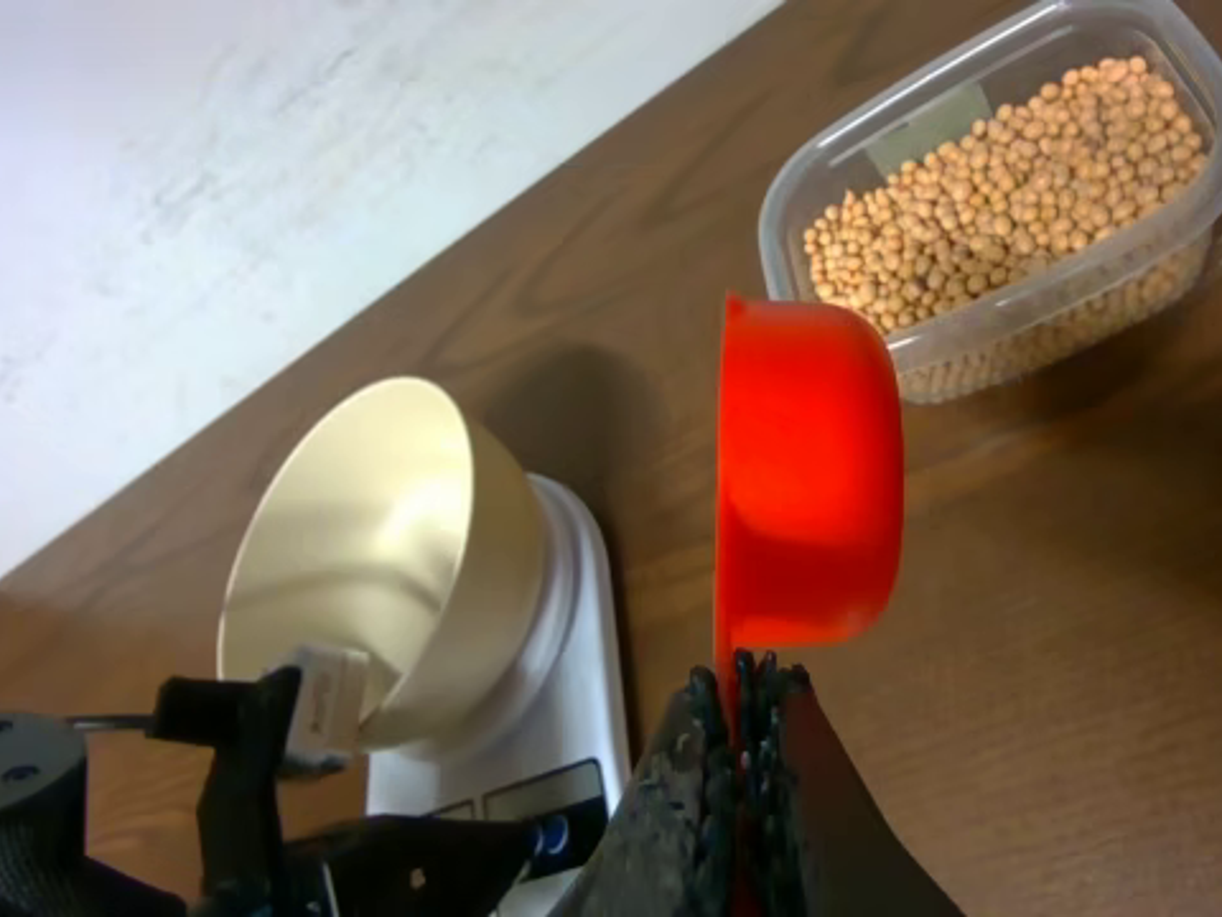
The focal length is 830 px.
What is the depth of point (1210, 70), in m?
0.25
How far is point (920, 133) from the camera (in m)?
0.32
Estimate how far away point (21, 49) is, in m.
0.46
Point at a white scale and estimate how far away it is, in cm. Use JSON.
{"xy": [540, 755], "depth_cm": 35.1}
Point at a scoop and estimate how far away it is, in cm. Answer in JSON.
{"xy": [808, 497], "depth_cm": 9.8}
